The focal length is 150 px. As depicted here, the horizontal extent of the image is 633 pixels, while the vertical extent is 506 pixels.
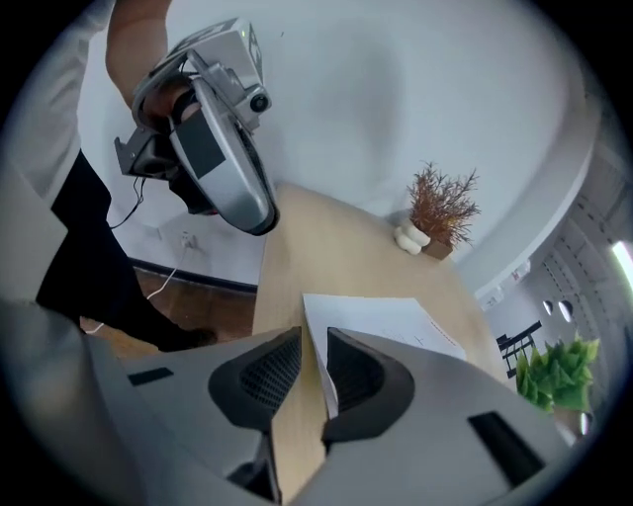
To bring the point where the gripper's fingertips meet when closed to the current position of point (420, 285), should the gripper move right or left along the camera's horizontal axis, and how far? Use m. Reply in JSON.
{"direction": "right", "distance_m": 0.288}

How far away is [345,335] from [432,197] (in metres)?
0.425

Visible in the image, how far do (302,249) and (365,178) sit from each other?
37.4cm

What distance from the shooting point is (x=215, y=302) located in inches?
30.27

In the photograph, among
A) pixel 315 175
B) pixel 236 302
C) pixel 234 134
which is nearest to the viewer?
pixel 234 134

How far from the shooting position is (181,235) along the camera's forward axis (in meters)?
0.538

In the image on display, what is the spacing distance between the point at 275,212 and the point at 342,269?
194 millimetres

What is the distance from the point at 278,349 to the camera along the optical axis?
3.16 inches

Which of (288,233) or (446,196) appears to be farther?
(446,196)

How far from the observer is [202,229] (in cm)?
53.4

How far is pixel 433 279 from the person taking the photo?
0.401 m

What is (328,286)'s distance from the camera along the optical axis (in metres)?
0.220

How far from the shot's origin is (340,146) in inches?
14.85

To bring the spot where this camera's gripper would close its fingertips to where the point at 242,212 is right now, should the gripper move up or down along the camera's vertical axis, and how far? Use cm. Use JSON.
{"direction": "up", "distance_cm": 7.4}

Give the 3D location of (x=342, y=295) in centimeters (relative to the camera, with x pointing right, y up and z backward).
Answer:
(4.4, -6.0, -21.8)

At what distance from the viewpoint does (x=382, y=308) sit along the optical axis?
0.227m

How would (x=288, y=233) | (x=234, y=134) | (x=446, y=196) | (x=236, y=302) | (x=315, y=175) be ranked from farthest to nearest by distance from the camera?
(x=236, y=302), (x=315, y=175), (x=446, y=196), (x=288, y=233), (x=234, y=134)

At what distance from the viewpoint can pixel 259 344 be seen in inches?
3.16

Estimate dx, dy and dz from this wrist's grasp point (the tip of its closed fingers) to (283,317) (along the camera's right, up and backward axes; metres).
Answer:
(-0.027, -0.019, -0.055)

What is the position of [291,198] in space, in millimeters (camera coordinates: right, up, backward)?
(-58, 148, -372)

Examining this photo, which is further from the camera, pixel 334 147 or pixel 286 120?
pixel 334 147

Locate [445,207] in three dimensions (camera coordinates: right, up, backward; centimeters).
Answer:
(34.9, 12.7, -31.0)

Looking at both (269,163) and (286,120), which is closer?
(286,120)

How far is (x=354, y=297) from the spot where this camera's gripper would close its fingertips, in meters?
0.136

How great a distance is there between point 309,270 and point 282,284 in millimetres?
51

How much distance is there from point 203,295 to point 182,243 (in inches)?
14.11

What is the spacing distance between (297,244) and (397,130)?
45.9 cm
